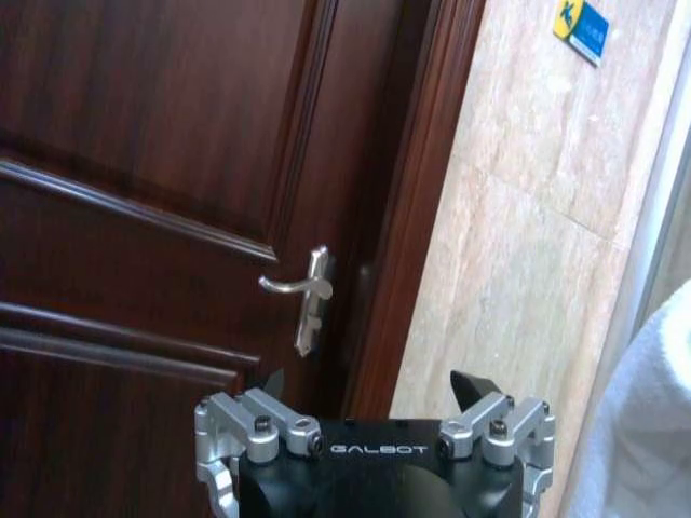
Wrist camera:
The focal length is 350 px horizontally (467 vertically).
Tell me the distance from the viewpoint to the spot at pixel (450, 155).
0.539 meters
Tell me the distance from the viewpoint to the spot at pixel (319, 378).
0.599 meters
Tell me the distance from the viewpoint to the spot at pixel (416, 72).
0.520 meters
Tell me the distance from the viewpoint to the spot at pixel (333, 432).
0.132 meters
